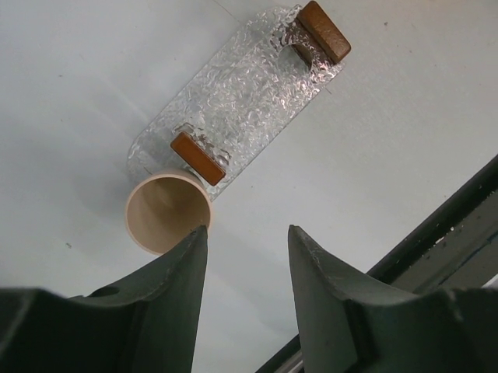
Operator: Side of the beige round cup with respect to the end effector: left or right?
Robot: left
Operator: Along the direction of approach, how far does the beige round cup lie ahead of the tips in mm? Just the number.
Robot: 137
